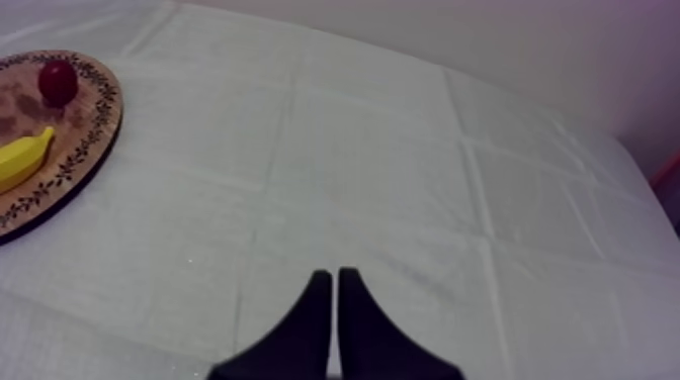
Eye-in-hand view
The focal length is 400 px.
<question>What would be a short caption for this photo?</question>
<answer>Fruit on a patterned round board</answer>
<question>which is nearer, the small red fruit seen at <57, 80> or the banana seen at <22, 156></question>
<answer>banana</answer>
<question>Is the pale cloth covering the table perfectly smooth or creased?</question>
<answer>The cloth is creased, with visible fold lines.</answer>
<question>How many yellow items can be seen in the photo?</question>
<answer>One</answer>
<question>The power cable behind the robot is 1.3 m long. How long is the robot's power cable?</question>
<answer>The power cable is 1.3 m long.</answer>
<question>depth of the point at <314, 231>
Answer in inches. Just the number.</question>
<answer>12.8</answer>
